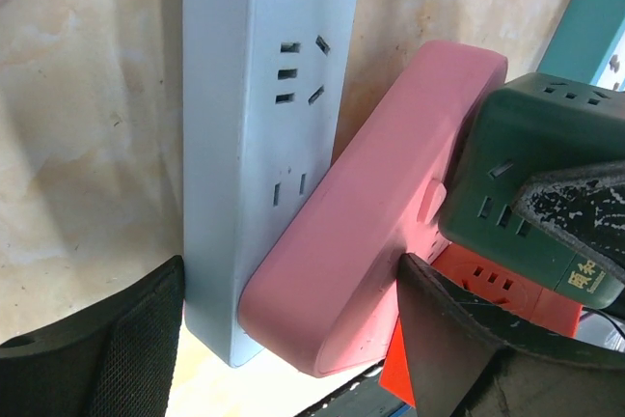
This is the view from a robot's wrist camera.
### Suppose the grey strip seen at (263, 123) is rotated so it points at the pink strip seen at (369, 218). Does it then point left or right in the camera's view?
right

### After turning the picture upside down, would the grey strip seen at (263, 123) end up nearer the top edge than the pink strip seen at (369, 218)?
no

